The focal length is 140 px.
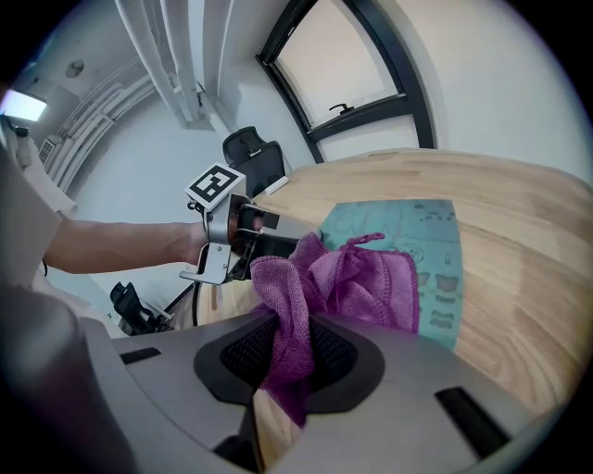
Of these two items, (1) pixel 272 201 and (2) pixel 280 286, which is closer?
(2) pixel 280 286

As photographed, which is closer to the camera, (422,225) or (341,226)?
(422,225)

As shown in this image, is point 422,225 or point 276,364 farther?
point 422,225

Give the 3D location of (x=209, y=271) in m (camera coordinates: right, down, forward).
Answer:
(-0.097, 0.034, 0.144)

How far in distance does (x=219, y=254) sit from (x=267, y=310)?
9.2 centimetres

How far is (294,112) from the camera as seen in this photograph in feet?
2.90

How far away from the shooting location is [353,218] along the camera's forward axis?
0.19 metres

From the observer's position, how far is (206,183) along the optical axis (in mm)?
154

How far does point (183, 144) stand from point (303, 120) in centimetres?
154.6

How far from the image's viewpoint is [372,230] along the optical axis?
0.15 meters

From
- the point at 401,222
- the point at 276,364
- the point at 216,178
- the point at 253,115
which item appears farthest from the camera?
the point at 253,115

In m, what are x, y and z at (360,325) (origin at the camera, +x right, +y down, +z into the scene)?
(0.040, 0.051, 0.073)

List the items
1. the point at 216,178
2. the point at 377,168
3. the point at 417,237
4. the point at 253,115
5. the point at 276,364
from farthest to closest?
the point at 253,115
the point at 377,168
the point at 216,178
the point at 417,237
the point at 276,364

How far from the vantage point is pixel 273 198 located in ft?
1.99

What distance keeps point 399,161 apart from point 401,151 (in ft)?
0.37

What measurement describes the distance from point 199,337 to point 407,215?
215 millimetres

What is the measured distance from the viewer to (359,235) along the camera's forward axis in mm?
159

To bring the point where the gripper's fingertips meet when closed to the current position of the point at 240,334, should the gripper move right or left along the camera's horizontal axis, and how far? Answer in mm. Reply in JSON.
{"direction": "left", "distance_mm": 22}

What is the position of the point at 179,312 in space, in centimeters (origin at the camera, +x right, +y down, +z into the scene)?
(-169.9, 103.7, 157.7)

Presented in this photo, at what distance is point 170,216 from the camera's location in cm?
151.4

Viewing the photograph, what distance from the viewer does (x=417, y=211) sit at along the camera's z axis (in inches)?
5.18

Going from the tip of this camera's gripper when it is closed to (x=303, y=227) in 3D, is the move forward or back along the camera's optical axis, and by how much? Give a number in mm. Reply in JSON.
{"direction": "forward", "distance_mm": 60}

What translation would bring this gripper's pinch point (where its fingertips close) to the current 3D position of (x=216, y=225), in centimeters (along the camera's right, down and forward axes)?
(-7.8, -7.1, 3.3)

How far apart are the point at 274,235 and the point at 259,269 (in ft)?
0.19

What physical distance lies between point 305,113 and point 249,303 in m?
1.33

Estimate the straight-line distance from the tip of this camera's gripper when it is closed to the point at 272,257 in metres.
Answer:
0.04

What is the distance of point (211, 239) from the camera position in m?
0.15
